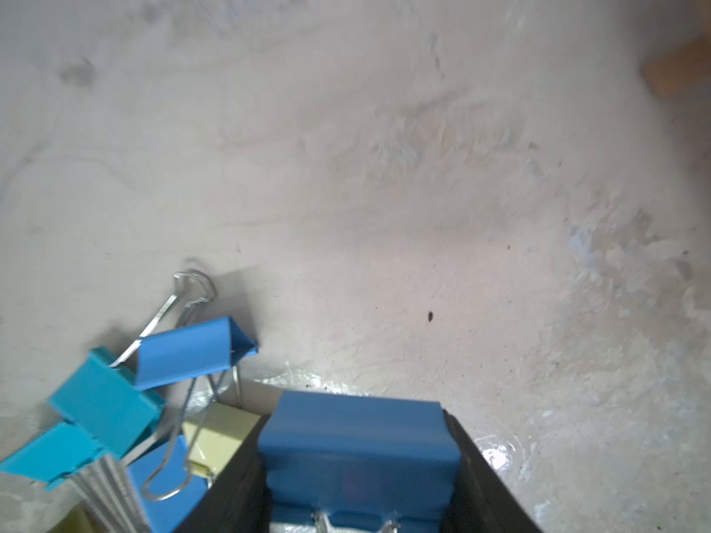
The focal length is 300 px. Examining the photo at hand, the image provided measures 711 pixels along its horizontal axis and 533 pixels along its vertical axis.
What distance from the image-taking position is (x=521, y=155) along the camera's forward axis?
0.537ft

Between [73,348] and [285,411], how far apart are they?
190 mm

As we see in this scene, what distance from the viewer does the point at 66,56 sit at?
0.599 ft

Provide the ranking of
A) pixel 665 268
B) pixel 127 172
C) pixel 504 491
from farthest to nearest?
pixel 127 172 > pixel 665 268 > pixel 504 491

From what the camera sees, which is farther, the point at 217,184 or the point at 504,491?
the point at 217,184

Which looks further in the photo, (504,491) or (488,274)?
(488,274)

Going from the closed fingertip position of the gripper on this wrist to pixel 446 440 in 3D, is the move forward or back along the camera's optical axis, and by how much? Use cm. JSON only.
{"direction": "back", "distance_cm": 1.9}

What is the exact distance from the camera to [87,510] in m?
0.192

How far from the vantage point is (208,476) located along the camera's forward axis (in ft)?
0.543

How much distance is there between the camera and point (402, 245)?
0.170m

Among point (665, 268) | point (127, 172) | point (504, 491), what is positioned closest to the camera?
point (504, 491)

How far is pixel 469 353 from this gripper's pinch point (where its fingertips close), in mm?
96

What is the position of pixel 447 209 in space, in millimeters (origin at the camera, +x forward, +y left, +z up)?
(167, -52, 30)

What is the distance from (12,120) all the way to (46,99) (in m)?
0.026

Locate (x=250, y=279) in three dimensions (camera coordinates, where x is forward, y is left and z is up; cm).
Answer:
(17.7, 6.2, -0.7)

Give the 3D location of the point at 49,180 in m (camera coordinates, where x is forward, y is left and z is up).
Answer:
(0.186, 0.189, 0.050)

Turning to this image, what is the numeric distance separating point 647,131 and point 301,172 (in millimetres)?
189

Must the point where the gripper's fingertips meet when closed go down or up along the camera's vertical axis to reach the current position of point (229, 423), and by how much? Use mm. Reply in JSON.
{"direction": "down", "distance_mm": 30}

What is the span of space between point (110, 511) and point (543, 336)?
0.282 meters

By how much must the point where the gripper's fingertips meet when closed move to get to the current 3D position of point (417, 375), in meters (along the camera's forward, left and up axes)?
(0.075, -0.034, -0.008)

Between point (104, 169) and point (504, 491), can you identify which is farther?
point (104, 169)

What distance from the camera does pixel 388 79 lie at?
168 mm

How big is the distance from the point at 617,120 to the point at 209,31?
0.234 m

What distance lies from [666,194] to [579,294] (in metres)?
0.067

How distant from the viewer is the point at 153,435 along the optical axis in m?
0.186

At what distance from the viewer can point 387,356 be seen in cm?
17.2

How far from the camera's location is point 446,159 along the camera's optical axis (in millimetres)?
167
